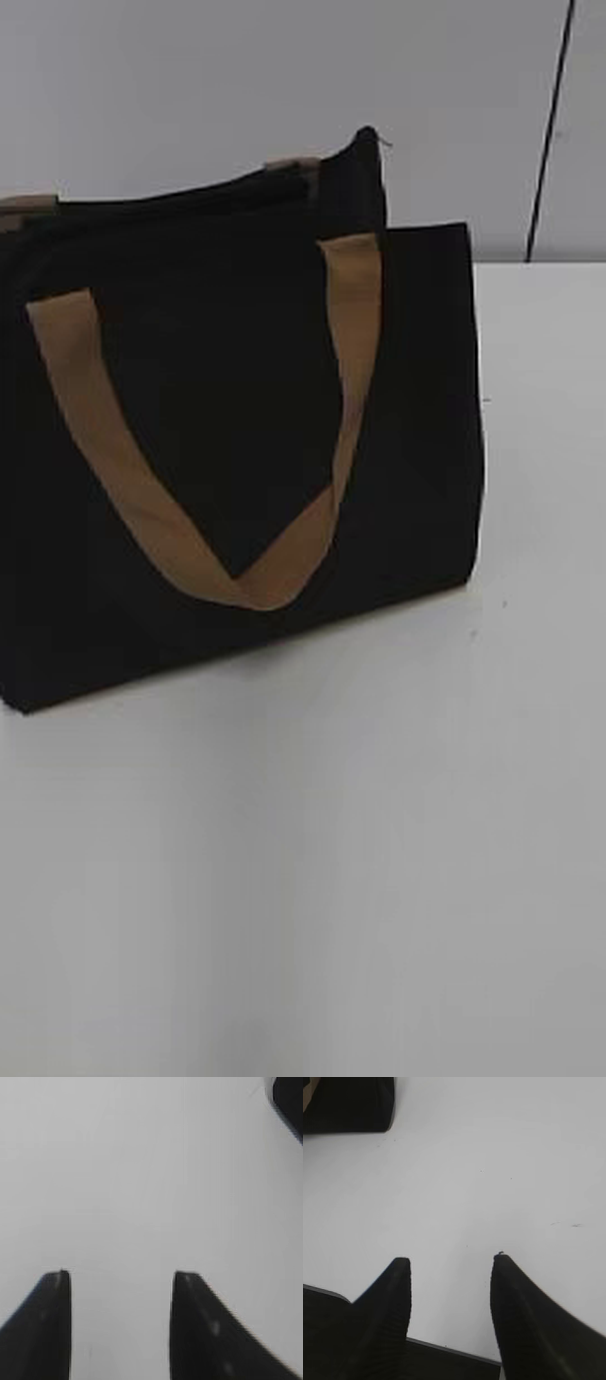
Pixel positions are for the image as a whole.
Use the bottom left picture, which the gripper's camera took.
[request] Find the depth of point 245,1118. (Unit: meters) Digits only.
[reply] 0.490
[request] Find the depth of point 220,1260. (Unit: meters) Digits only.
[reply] 0.400
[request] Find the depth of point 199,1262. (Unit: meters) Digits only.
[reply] 0.399
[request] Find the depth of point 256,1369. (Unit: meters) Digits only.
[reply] 0.084
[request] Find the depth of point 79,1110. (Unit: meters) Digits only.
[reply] 0.490
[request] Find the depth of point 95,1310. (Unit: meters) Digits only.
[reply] 0.373
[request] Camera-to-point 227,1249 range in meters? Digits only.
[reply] 0.406
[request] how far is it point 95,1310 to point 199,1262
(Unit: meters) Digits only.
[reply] 0.086
